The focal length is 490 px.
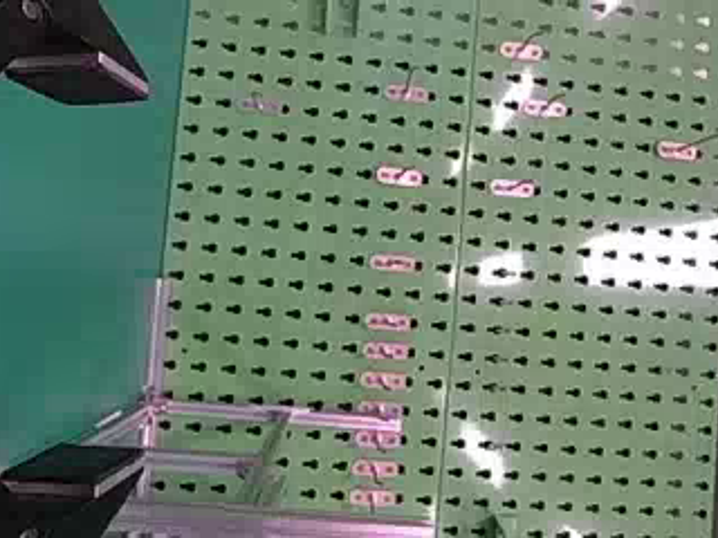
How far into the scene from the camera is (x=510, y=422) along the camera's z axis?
0.824m

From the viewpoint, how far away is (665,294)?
84.0cm

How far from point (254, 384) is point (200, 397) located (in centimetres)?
9.1

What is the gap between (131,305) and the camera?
0.719 metres

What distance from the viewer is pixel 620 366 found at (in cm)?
83.4

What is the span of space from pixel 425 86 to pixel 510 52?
0.167m

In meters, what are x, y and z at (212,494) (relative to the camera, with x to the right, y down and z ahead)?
(-0.243, 0.375, 0.807)

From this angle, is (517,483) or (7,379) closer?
(7,379)

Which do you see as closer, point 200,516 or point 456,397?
point 200,516

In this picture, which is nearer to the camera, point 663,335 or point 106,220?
point 106,220

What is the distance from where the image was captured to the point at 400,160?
2.741 ft

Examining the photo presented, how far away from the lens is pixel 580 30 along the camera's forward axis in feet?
2.804

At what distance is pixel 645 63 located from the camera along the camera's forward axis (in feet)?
2.809

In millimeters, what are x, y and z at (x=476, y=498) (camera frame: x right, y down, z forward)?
(203, 395, 818)

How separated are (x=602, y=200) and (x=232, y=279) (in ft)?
2.167

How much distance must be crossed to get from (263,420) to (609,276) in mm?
643

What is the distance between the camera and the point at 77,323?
580 millimetres

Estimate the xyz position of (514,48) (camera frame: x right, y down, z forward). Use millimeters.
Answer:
(278, -393, 849)

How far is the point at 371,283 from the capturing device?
2.711 feet

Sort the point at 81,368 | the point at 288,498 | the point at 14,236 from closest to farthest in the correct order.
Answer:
1. the point at 14,236
2. the point at 81,368
3. the point at 288,498

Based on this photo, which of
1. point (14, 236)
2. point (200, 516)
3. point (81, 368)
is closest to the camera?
point (200, 516)

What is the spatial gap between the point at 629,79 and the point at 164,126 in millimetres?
809

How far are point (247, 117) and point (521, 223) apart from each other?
1.657 feet
